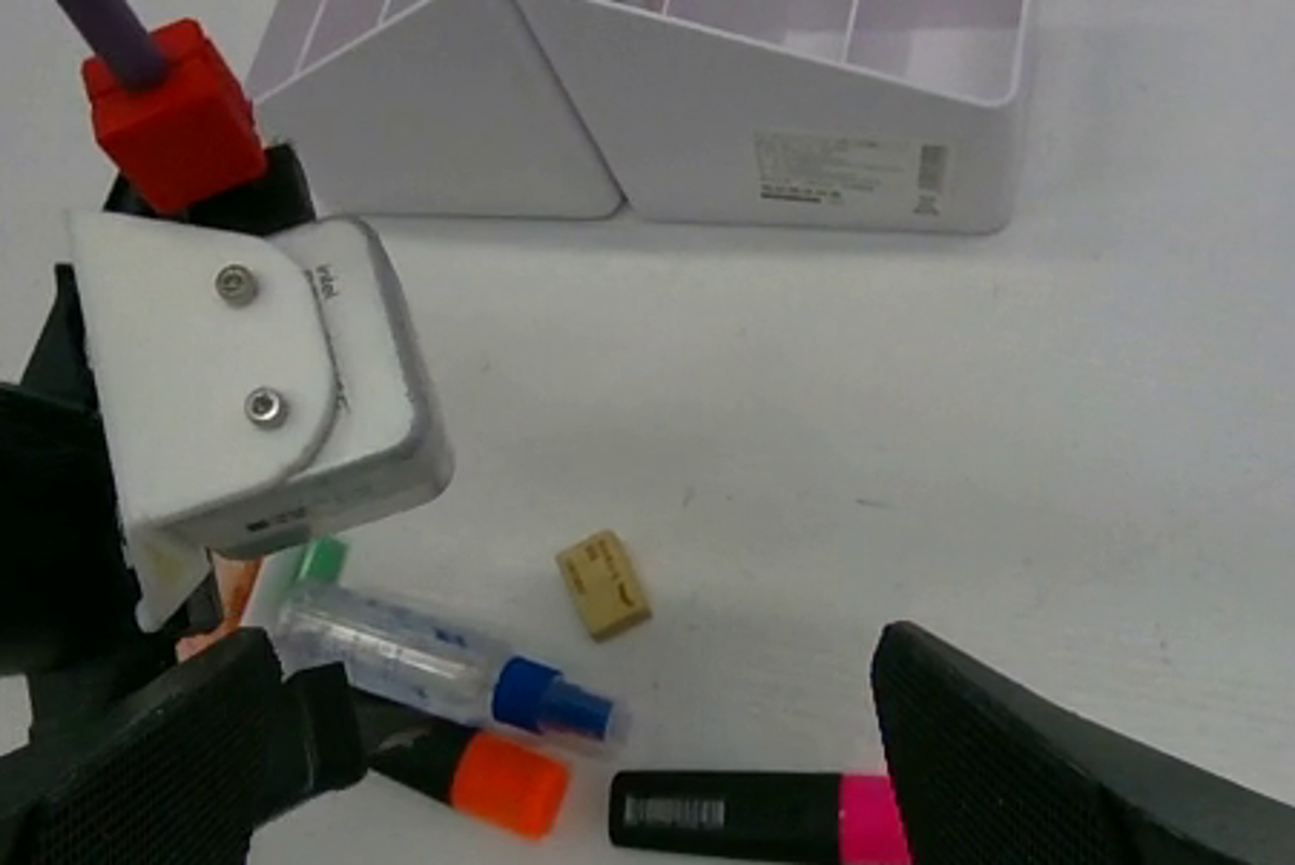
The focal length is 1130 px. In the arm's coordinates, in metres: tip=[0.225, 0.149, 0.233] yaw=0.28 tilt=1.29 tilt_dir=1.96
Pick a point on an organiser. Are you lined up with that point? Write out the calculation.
Organiser: pixel (828, 76)
Spot straight below the gripper: (827, 814)
Error right in the image ~ 0.028 m
Error up in the image ~ 0.203 m
Image right, in the arm's axes = (cos(yaw), sin(yaw)) = (cos(0.28), sin(0.28)) = (0.961, 0.276)
Image up, in the arm's axes = (-sin(yaw), cos(yaw)) = (-0.276, 0.961)
Move = error right * image right + error up * image up = 0.028 * (0.961, 0.276) + 0.203 * (-0.276, 0.961) = (-0.029, 0.203) m
Goal = tip + move = (0.225, 0.149) + (-0.029, 0.203) = (0.196, 0.352) m
Distance to move = sqrt((-0.029)**2 + 0.203**2) = 0.205 m
Lined up (within 0.02 m)? 0.205 >= 0.02, so no
